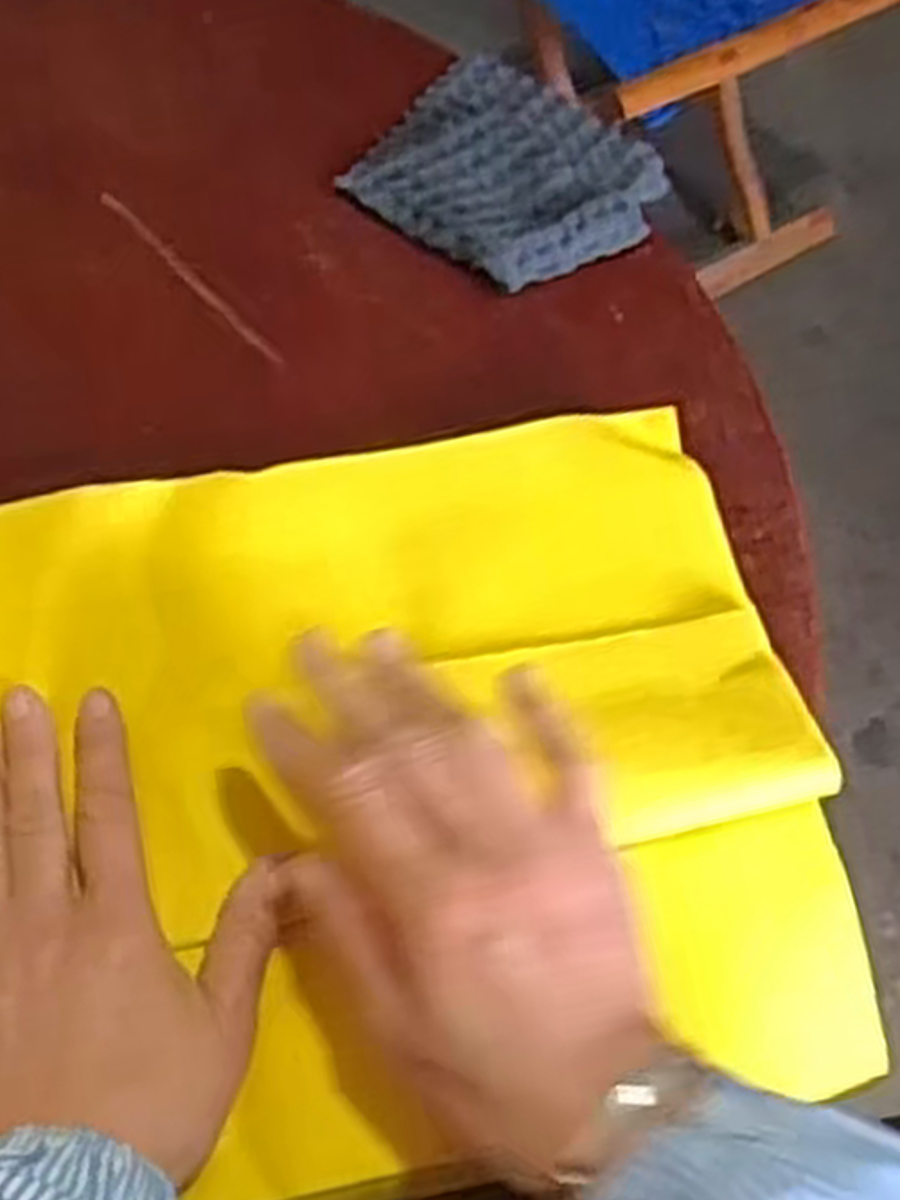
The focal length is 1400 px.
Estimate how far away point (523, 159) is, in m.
0.645
